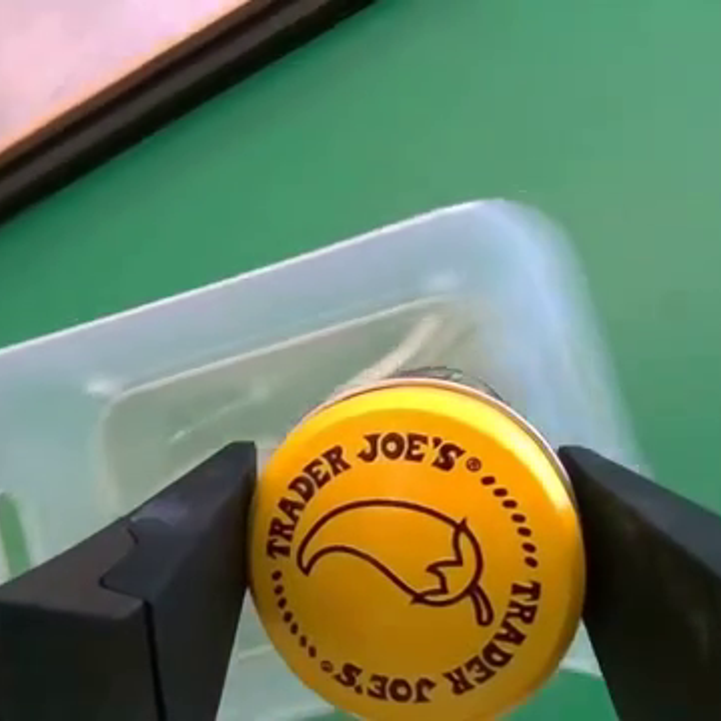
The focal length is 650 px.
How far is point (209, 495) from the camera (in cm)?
8.4
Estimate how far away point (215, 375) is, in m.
0.270
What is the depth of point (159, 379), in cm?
27.2
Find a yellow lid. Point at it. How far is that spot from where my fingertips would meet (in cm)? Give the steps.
Where the fingertips would meet: at (400, 480), depth ≈ 11.0 cm
Yellow lid: at (417, 543), depth ≈ 8.2 cm
Forward = object depth − fingertip depth = 8.2 − 11.0 = -2.8 cm
Right of the fingertips ≈ 0.0 cm
Down from the fingertips ≈ 0.3 cm
Total distance = √(forward² + right² + down²) = √((-2.8)² + 0.0² + 0.3²) = 2.8 cm
